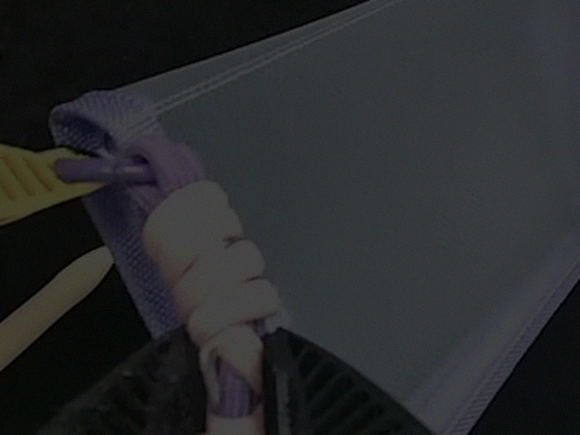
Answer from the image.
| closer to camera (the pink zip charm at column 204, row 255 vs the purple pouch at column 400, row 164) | The pink zip charm. |
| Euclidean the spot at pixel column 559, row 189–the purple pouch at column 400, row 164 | 90 millimeters. |
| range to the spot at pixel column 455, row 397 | 272 millimeters. |
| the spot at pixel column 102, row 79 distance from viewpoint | 259 millimeters. |
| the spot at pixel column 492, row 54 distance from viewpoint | 297 millimeters. |
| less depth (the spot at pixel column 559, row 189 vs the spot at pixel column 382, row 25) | The spot at pixel column 382, row 25. |
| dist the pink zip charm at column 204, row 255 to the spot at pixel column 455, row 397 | 172 millimeters. |
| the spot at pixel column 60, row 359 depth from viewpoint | 243 millimeters. |
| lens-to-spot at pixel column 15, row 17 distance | 252 millimeters. |
